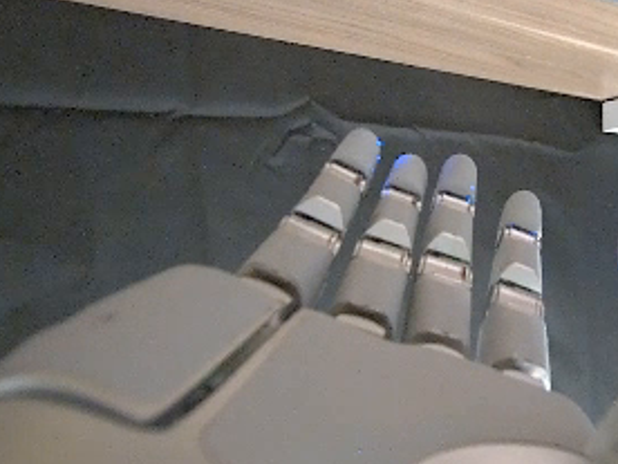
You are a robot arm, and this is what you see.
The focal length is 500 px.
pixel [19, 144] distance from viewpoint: 49.3 cm
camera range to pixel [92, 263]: 50.4 cm
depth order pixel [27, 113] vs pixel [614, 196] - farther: pixel [614, 196]
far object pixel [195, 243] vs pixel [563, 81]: pixel [563, 81]
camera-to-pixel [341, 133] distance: 56.3 cm
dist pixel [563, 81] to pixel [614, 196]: 20.4 cm
